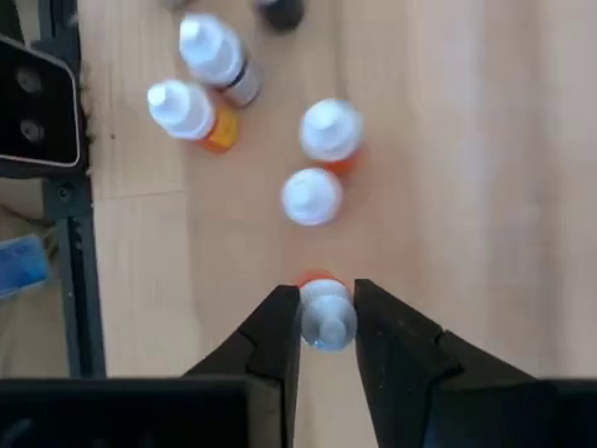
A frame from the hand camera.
(1) How far into the scene is the white cap @ column 326, row 314, counting from the camera? Answer in m. Leave out the unit.
Solution: 0.090
(2) how far away is the point at column 4, row 164 from the camera in this shot
Answer in m. Leave out the unit.
Solution: 0.133
(3) Which one is less deep in the scene, the point at column 127, row 191 or the loose bottles @ column 310, row 196?
Solution: loose bottles @ column 310, row 196
(4) Which is at a greater distance from the camera, the point at column 177, row 357 or the point at column 469, row 144?
Solution: point at column 177, row 357
(5) Camera distance of the point at column 178, row 334? Answer in m. Leave out the unit.
Solution: 0.169
(6) Now determine: the point at column 570, row 162 or the point at column 421, row 366, which is farther from the camera?
Solution: point at column 570, row 162
